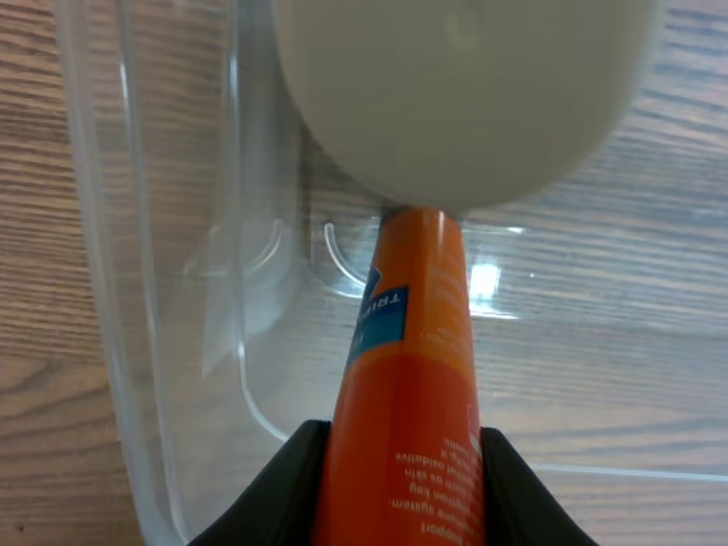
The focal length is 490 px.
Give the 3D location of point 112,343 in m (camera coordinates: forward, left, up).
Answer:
(0.186, 0.091, -0.026)

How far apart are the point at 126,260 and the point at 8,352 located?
64 mm

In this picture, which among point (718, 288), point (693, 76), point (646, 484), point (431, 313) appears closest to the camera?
point (431, 313)

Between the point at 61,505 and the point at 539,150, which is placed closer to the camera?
the point at 539,150

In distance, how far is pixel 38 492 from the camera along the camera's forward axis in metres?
0.219

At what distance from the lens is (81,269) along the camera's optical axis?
174 mm

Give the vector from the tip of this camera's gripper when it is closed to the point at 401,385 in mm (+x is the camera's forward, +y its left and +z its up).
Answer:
(-7, -1, 14)

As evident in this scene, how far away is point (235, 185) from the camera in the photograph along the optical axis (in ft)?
0.521

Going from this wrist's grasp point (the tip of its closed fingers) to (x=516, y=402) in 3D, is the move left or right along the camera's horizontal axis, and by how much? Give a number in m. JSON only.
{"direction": "right", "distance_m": 0.054}

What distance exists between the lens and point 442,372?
0.301 feet

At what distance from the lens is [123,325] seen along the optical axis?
0.598 ft

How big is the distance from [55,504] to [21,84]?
175mm

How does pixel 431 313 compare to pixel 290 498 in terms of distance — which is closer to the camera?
pixel 290 498

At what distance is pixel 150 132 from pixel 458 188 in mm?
96

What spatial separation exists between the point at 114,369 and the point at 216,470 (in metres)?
0.059

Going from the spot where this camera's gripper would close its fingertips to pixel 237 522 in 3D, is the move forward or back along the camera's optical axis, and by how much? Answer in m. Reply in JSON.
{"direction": "back", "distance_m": 0.035}

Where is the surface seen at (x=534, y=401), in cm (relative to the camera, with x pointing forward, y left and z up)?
(18.8, -6.7, -5.0)

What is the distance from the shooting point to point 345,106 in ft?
0.481

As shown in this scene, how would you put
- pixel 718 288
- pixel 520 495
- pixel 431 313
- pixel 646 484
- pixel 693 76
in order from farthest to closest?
pixel 646 484 → pixel 718 288 → pixel 693 76 → pixel 431 313 → pixel 520 495

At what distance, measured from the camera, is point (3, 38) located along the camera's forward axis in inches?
5.72

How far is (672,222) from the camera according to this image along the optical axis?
0.156 metres

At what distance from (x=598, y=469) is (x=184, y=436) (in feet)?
0.564

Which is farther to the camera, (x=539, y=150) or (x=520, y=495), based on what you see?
(x=539, y=150)

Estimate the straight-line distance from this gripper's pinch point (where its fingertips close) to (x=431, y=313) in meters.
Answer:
0.029

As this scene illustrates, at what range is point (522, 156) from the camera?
150 mm

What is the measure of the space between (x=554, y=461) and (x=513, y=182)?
122mm

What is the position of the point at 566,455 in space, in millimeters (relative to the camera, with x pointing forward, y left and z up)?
(199, -84, -76)
